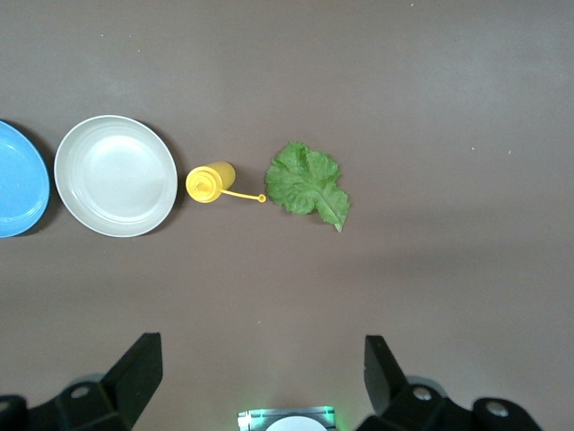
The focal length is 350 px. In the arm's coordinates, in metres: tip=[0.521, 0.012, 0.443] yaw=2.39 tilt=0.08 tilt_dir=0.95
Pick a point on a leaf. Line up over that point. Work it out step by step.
Leaf: pixel (301, 177)
Where the gripper would land: (277, 201)
Offset right in the image: about 0.042 m
Offset up in the image: about 0.040 m
Image right, in the arm's axes = (cos(yaw), sin(yaw)) = (cos(2.39), sin(2.39)) = (-0.731, 0.683)
Image up, in the arm's axes = (-sin(yaw), cos(yaw)) = (-0.683, -0.731)
Move = offset right * image right + offset up * image up = 0.042 * (-0.731, 0.683) + 0.040 * (-0.683, -0.731) = (-0.058, -0.001) m
New position = tip + move = (0.521, 0.012) + (-0.058, -0.001) = (0.463, 0.011) m
Distance to move = sqrt((-0.058)^2 + (-0.001)^2) = 0.058 m
Already lined up (within 0.02 m)? 0.058 >= 0.02, so no
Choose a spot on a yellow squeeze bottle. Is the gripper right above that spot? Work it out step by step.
Yellow squeeze bottle: pixel (208, 181)
Where the gripper would land: (277, 201)
Offset right in the image: about -0.083 m
Offset up in the image: about 0.050 m
Image right, in the arm's axes = (cos(yaw), sin(yaw)) = (cos(2.39), sin(2.39)) = (-0.731, 0.683)
Image up, in the arm's axes = (-sin(yaw), cos(yaw)) = (-0.683, -0.731)
Move = offset right * image right + offset up * image up = -0.083 * (-0.731, 0.683) + 0.050 * (-0.683, -0.731) = (0.027, -0.093) m
New position = tip + move = (0.521, 0.012) + (0.027, -0.093) = (0.548, -0.081) m
Distance to move = sqrt(0.027^2 + (-0.093)^2) = 0.097 m
Lined up (within 0.02 m)? 0.097 >= 0.02, so no
